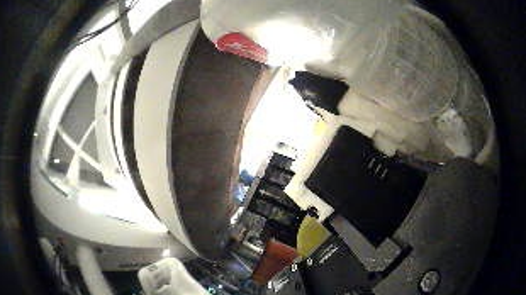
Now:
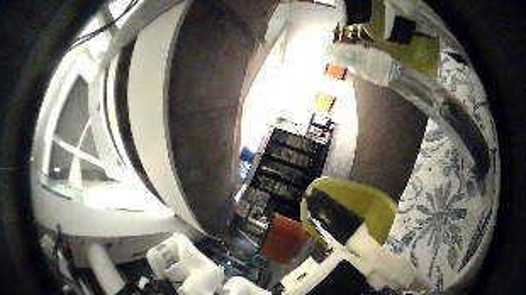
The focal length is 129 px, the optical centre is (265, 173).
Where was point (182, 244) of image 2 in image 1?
[175, 269]
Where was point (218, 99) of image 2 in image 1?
[221, 122]
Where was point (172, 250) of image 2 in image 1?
[164, 272]
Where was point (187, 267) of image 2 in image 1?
[178, 291]
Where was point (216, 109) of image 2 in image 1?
[218, 131]
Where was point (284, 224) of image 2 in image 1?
[279, 250]
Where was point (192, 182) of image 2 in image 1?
[189, 201]
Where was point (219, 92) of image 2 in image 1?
[223, 115]
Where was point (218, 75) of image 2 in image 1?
[222, 98]
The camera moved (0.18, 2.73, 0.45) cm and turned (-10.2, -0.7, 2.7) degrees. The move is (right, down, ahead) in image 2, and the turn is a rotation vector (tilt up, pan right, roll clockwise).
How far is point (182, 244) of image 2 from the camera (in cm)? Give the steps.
In image 1: (175, 269)
Lens distortion: too large to triangulate
Depth ≈ 37.7 cm
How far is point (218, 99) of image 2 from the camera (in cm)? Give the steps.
In image 1: (221, 122)
Lens distortion: too large to triangulate
Depth ≈ 153.9 cm
